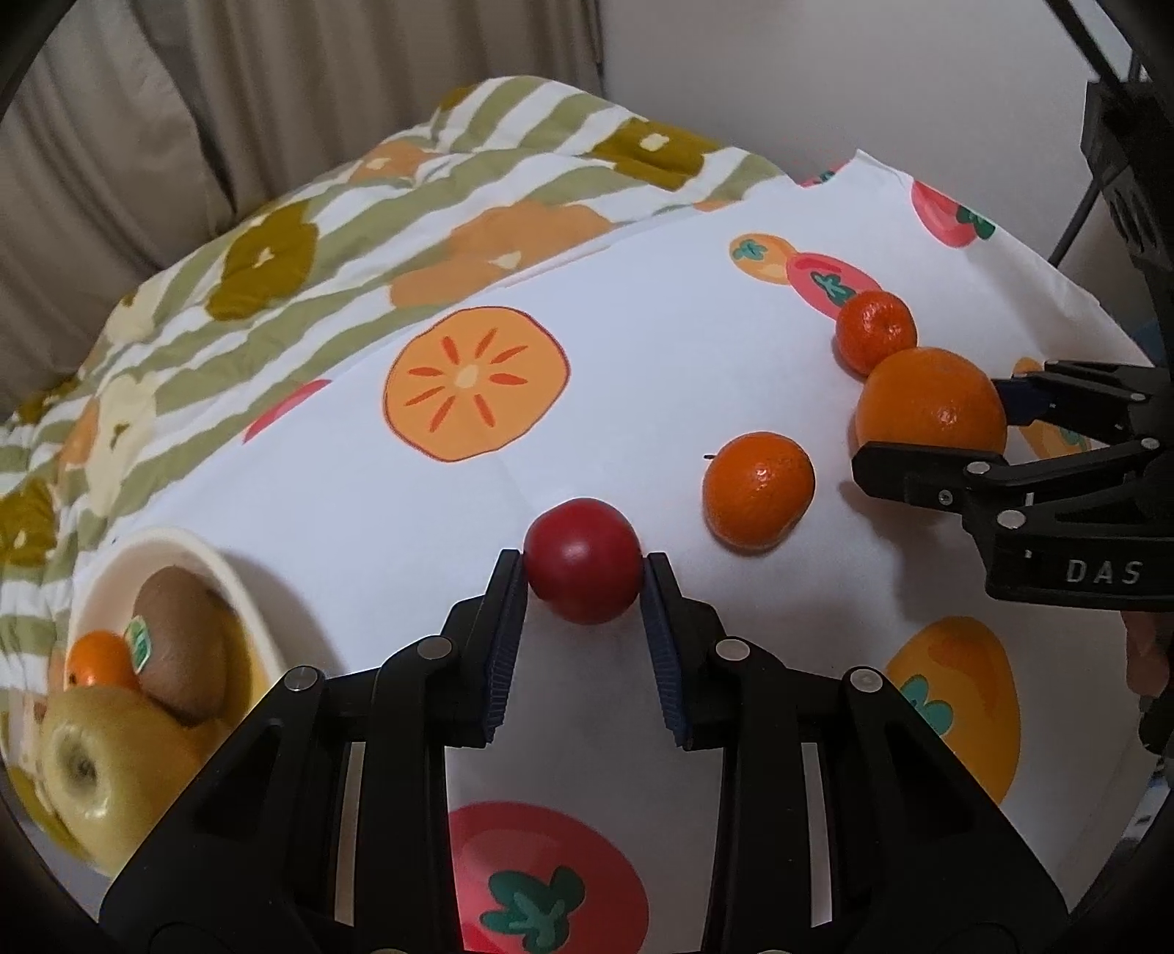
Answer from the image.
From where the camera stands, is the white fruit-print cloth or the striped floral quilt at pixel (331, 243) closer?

the white fruit-print cloth

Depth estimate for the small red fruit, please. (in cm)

11cm

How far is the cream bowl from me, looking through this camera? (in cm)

11cm

